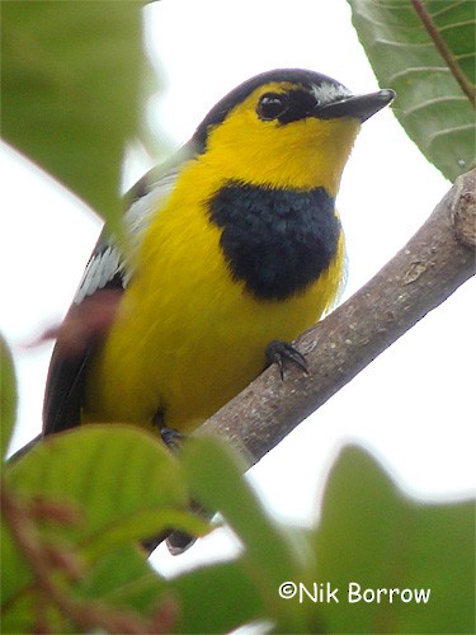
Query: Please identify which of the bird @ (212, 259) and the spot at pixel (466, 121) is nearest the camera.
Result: the spot at pixel (466, 121)
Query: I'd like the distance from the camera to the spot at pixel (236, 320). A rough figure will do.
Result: 32 cm
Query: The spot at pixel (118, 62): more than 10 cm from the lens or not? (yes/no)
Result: yes
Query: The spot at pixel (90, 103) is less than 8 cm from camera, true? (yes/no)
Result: no
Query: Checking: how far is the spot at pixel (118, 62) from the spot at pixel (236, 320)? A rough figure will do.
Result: 16 cm
